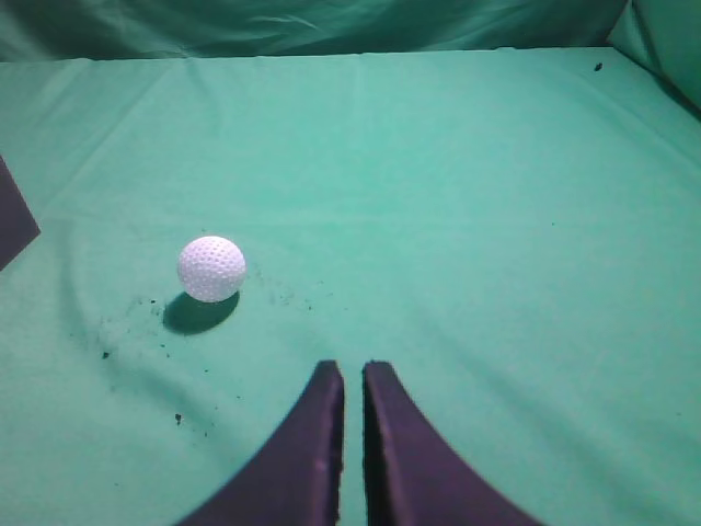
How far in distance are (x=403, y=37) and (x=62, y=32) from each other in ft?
1.444

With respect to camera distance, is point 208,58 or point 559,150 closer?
point 559,150

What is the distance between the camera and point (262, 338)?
0.994 ft

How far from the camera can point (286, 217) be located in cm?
39.5

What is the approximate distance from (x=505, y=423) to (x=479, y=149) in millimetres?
264

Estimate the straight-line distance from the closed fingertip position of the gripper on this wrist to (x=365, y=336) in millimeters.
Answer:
180

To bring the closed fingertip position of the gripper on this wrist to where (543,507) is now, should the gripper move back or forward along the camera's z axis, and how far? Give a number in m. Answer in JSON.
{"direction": "forward", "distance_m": 0.099}

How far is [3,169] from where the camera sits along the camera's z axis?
1.189ft

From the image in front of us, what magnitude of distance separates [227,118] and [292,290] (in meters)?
0.269

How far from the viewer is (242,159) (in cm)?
46.9

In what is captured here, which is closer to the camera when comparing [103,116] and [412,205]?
[412,205]

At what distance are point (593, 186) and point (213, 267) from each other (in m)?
0.280

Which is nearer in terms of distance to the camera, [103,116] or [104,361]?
[104,361]

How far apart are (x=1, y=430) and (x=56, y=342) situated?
57mm

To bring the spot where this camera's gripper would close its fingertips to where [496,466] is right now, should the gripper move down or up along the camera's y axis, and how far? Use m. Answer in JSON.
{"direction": "down", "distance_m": 0.072}

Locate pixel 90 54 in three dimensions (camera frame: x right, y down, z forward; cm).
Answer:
(-34.6, -24.9, 71.5)

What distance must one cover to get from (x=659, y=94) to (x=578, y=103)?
0.252 feet

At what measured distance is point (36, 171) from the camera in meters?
0.474

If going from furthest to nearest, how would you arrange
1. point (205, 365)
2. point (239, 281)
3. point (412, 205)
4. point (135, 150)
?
point (135, 150) > point (412, 205) > point (239, 281) > point (205, 365)

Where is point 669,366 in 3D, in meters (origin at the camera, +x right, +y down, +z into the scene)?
(0.158, 0.062, 0.271)

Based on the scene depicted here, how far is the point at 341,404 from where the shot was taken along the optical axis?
9.9 centimetres

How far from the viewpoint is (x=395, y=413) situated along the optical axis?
9.1 cm

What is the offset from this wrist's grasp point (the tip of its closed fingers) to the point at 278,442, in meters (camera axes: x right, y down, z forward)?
(-0.010, 0.004, -0.040)

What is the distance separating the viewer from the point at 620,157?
0.432m

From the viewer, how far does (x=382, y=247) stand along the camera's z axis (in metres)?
0.360

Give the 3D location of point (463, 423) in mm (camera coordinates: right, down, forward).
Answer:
(52, 85, 253)

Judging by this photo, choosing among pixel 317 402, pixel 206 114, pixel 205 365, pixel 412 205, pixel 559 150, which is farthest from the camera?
pixel 206 114
